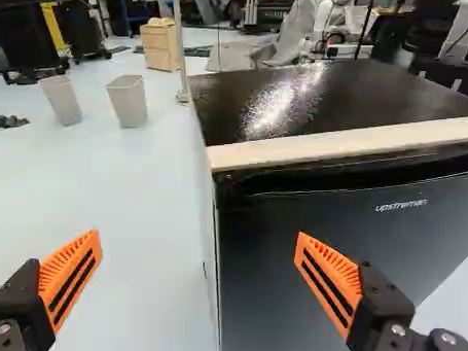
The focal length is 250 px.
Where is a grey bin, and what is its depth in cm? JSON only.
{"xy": [126, 92], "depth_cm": 194.3}
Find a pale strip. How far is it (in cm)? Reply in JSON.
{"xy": [432, 133], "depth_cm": 32.5}
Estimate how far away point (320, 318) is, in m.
0.525
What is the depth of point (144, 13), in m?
6.096
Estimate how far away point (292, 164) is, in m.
0.296
